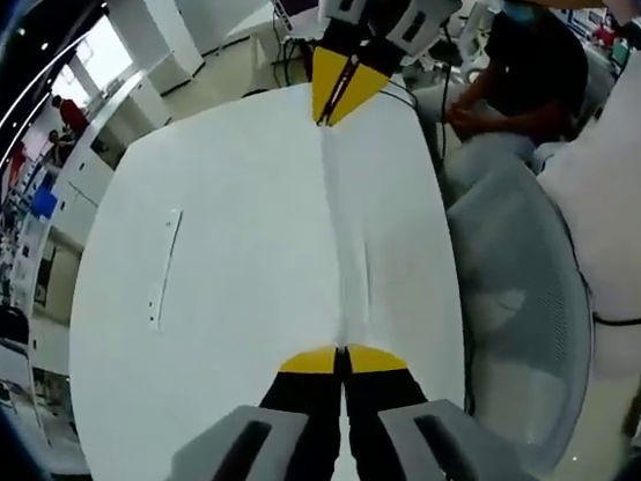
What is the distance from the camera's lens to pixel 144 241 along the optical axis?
21.19 inches

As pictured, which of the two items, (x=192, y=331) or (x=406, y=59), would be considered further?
(x=192, y=331)

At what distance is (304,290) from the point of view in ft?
1.280

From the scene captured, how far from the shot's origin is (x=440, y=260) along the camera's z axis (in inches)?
14.08

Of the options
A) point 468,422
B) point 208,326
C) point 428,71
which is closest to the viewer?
point 468,422

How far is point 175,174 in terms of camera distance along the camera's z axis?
2.027 ft

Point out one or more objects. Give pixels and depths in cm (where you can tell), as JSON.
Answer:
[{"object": "grey mesh chair", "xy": [517, 278]}, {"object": "thin pale strip", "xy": [164, 266], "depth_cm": 48.3}, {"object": "white table", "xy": [228, 208], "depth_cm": 50.2}, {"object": "white food packaging bag", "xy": [351, 243], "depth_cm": 40.6}, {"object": "seated person", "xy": [529, 58]}]

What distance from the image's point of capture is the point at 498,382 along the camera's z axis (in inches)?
9.81

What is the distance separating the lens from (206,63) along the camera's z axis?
325.2 cm

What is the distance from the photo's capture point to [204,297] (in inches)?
16.79

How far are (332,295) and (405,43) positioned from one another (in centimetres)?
34.1

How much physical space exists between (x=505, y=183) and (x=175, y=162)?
0.828 meters

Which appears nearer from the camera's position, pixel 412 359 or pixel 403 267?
pixel 412 359

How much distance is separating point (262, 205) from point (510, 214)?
44.3cm

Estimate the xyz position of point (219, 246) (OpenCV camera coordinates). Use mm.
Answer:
(-204, 14, 466)

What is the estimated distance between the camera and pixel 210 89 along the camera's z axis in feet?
8.260

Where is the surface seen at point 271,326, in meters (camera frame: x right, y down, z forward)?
(-0.081, 0.139, 0.378)

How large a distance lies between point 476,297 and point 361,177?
302 millimetres
